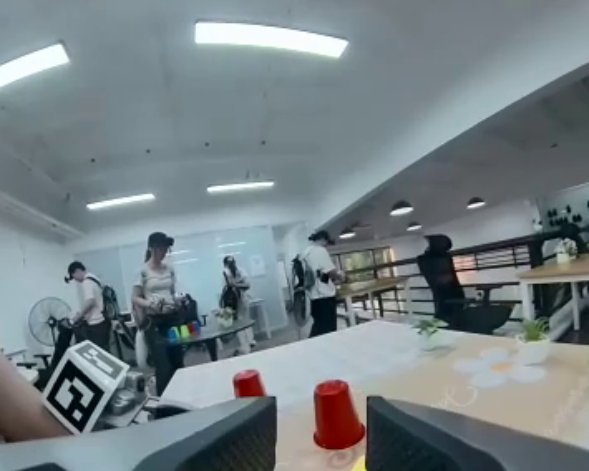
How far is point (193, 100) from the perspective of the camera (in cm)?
341.0

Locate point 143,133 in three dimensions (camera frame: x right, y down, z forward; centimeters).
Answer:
(-247.8, -172.6, 382.8)

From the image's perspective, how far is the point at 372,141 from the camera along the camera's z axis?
372.0 centimetres

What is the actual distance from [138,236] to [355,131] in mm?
4627

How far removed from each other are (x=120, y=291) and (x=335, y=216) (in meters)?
4.65

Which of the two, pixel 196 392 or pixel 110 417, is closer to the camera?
pixel 110 417

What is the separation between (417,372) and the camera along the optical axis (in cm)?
41.7

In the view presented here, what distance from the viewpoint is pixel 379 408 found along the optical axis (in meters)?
0.08

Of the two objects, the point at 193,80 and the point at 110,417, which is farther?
the point at 193,80

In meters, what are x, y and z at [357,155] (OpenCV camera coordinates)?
(1.034, -1.373, 4.123)

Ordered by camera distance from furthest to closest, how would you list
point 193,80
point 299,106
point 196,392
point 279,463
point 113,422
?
point 299,106 > point 193,80 > point 196,392 > point 279,463 > point 113,422

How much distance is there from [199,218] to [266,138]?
210.6 centimetres

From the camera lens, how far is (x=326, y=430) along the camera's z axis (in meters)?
0.26

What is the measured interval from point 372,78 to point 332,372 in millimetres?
3912

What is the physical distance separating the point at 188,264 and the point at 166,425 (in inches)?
214.10

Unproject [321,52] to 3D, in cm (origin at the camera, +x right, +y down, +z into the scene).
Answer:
(19.4, -159.0, 197.4)

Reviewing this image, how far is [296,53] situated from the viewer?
2850 millimetres

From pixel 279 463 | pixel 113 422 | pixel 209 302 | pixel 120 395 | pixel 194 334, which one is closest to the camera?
pixel 113 422

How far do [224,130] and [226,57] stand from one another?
5.050 feet

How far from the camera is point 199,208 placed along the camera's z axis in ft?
17.25

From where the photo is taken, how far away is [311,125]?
4.37 m

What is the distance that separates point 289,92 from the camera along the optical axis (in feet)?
11.55

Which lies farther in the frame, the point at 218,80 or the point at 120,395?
the point at 218,80
